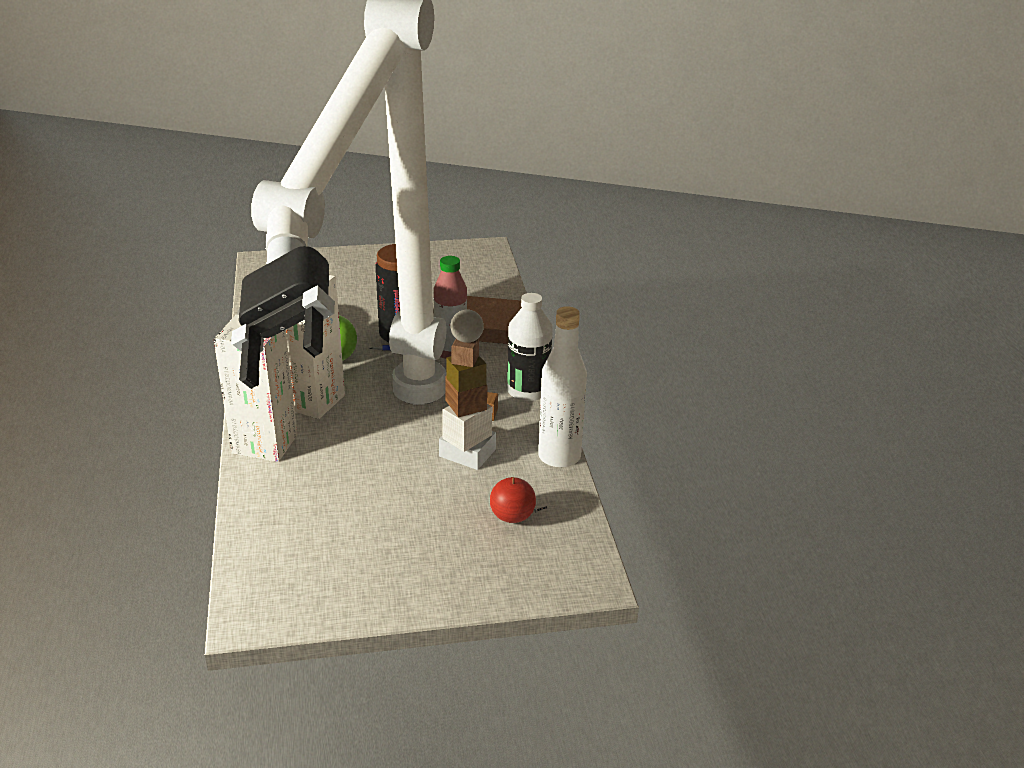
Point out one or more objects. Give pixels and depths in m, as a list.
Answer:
- ball (467, 326): 1.395 m
- bottle (563, 395): 1.445 m

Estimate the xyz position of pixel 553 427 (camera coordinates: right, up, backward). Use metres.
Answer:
(0.056, -0.059, -1.478)

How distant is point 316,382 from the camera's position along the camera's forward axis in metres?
1.558

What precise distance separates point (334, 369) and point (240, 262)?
49.1 cm

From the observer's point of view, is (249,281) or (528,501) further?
(528,501)

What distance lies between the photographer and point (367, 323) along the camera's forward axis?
181.5cm

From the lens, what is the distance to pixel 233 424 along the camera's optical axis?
1.491 meters

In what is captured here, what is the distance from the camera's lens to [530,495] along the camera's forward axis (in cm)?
139.5

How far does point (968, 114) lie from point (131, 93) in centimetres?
299.4

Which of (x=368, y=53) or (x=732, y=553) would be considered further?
(x=732, y=553)

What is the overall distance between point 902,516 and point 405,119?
160.8cm

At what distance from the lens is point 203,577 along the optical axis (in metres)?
2.250

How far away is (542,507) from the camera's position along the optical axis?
4.716 ft

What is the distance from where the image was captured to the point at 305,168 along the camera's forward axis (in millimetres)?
1294

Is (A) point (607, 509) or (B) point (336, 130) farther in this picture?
(A) point (607, 509)

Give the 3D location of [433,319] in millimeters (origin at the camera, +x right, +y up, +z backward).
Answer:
(-113, 93, -1582)

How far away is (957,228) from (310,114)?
2.314 metres

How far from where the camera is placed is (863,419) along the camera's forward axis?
108.49 inches
